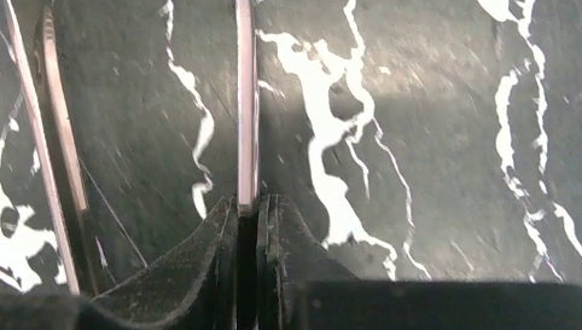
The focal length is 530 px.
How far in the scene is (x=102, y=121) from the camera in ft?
0.503

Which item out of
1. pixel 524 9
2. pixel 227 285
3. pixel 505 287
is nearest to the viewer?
pixel 505 287

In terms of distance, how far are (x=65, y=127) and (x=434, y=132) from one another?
0.108 metres

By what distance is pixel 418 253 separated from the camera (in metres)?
0.155

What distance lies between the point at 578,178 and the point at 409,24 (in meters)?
0.066

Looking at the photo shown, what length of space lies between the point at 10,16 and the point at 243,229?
0.094 metres

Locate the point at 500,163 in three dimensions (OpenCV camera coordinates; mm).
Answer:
(61, 0, 153)

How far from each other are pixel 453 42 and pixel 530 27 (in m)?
0.023

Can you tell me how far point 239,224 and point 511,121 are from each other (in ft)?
0.273

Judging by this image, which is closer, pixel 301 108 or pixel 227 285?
pixel 227 285

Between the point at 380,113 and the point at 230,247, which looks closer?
the point at 230,247

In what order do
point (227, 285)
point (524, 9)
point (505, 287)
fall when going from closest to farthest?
point (505, 287), point (227, 285), point (524, 9)

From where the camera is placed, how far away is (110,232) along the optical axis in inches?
6.12

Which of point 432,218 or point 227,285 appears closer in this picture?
point 227,285

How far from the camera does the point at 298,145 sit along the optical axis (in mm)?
153

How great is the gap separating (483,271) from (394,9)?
0.265ft

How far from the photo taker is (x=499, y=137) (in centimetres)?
15.3

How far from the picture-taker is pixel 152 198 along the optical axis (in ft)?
0.508

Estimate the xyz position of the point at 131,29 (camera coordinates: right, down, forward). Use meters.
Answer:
(-0.047, -0.040, 0.151)

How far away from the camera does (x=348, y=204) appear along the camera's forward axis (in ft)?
0.506

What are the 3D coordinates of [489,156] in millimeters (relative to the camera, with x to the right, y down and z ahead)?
(58, -3, 153)

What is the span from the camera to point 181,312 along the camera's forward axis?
0.206ft

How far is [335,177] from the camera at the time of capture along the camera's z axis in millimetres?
154
